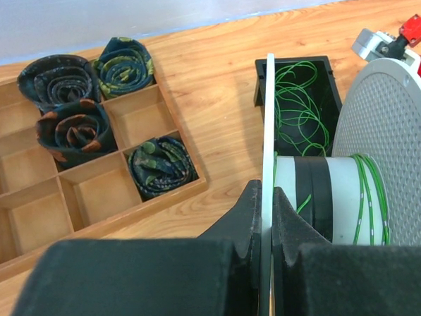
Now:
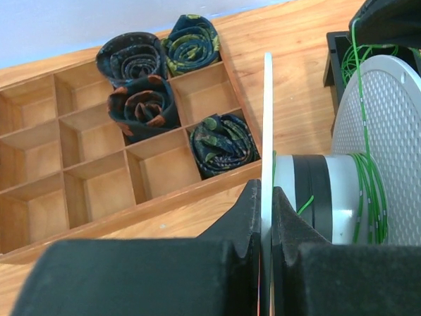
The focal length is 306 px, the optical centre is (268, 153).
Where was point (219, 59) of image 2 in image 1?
[154, 82]
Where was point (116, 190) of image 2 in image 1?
[49, 217]
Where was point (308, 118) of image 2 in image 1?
[240, 136]
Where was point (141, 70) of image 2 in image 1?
[70, 92]
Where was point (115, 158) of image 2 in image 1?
[46, 185]
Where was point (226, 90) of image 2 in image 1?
[161, 112]
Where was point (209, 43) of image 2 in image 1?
[142, 65]
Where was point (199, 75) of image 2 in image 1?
[134, 98]
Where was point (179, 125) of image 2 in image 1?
[116, 148]
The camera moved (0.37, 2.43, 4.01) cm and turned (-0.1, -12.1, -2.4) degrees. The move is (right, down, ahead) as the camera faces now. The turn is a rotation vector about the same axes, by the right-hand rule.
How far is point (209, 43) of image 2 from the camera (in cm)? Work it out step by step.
Same point in image 1: (142, 65)
Lens distortion: small
Corrected for the turn = (142, 65) rotated by (0.1, 12.1, 2.4) degrees = (216, 66)
Disparity in y = 66 - 43 = 23 px
Pixels from centre = 66 - 153 = -87 px
Depth = (focal length * move down - pixels from centre * move ahead) / disparity = (306 * 2.43 - (-87) * 4.01) / 23 = (743.58 - (-348.87)) / 23 = 1092.45 / 23 = 47.5 cm
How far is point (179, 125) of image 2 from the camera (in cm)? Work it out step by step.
Same point in image 1: (116, 148)
Lens distortion: small
Corrected for the turn = (116, 148) rotated by (0.1, 12.1, 2.4) degrees = (190, 143)
Disparity in y = 143 - 125 = 18 px
Pixels from centre = 143 - 153 = -10 px
Depth = (focal length * move down - pixels from centre * move ahead) / disparity = (306 * 2.43 - (-10) * 4.01) / 18 = (743.58 - (-40.1)) / 18 = 783.68 / 18 = 43.5 cm
